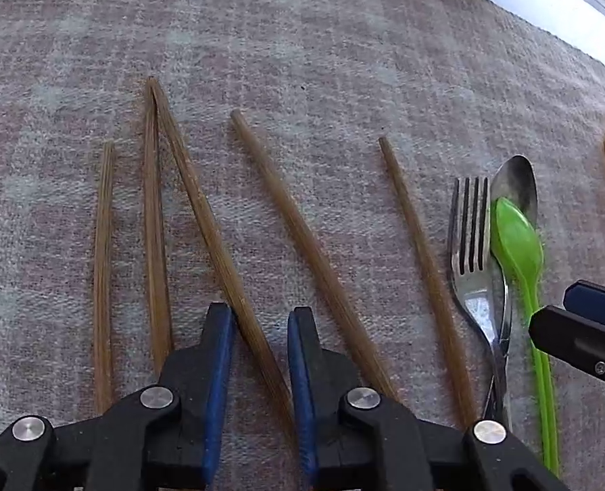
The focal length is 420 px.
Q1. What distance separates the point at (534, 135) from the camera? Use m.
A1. 0.213 m

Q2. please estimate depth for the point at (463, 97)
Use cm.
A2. 19.9 cm

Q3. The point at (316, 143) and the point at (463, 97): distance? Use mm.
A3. 98 mm

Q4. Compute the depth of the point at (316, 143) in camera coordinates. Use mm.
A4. 159 mm

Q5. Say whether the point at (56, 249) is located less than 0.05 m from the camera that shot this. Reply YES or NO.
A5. NO

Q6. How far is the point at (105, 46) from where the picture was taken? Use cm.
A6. 14.2 cm

